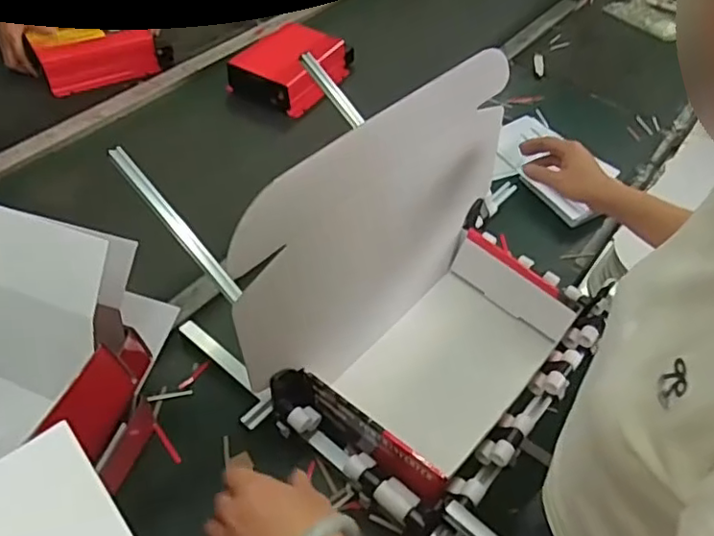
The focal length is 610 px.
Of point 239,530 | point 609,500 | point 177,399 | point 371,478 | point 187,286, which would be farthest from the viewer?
point 187,286

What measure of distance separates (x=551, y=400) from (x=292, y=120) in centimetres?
67.6

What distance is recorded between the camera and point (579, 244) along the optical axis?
982mm

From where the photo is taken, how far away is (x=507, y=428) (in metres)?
0.685

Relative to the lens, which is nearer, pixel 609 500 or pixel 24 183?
pixel 609 500

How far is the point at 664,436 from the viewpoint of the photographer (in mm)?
349

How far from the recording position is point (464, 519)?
0.564 m

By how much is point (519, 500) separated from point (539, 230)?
1.439 feet

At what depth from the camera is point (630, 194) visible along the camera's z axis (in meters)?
0.632

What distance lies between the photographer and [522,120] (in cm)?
115.1

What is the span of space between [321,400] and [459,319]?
0.223 meters

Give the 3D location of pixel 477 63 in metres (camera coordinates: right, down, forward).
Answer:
(0.131, -0.221, 0.654)

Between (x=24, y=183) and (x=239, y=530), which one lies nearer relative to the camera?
(x=239, y=530)

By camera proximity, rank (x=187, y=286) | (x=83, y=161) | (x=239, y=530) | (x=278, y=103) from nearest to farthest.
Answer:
1. (x=239, y=530)
2. (x=187, y=286)
3. (x=83, y=161)
4. (x=278, y=103)

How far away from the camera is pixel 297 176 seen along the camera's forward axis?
1.698ft

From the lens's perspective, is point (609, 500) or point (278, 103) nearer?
point (609, 500)

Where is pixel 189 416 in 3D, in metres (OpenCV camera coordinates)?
(-0.200, 0.178, 0.748)

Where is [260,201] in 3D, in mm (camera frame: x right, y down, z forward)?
(-78, -54, 503)

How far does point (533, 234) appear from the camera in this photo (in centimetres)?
100.6

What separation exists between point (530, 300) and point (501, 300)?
4.5 cm

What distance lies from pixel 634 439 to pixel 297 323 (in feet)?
1.173

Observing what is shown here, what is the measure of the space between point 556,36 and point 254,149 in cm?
74.1

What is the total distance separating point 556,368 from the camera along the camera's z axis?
732mm
